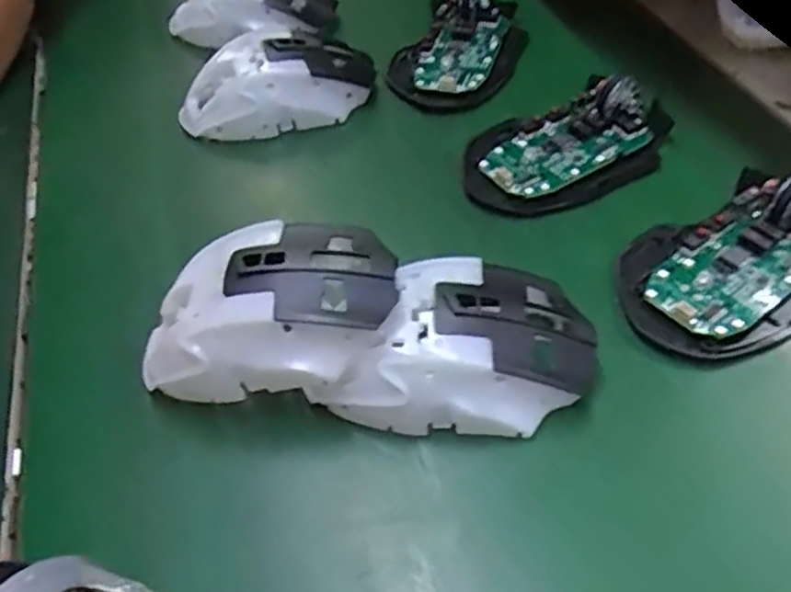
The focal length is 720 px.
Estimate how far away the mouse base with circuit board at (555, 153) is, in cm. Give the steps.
Edge pixels: (472, 201), (660, 103)
True size ≈ 10.7 cm
Size in pixels = √((660 - 472)² + (201 - 103)²) = 212 px
Depth = focal length · true size / size in pixels = 720 · 10.7 / 212 = 36.3 cm
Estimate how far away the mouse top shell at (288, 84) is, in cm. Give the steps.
Edge pixels: (191, 84), (374, 84)
True size ≈ 10.6 cm
Size in pixels = 374 - 191 = 183 px
Depth = focal length · true size / size in pixels = 720 · 10.6 / 183 = 41.7 cm
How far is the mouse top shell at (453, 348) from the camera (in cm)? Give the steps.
Edge pixels: (312, 389), (581, 396)
True size ≈ 10.4 cm
Size in pixels = √((581 - 312)² + (396 - 389)²) = 269 px
Depth = focal length · true size / size in pixels = 720 · 10.4 / 269 = 27.8 cm
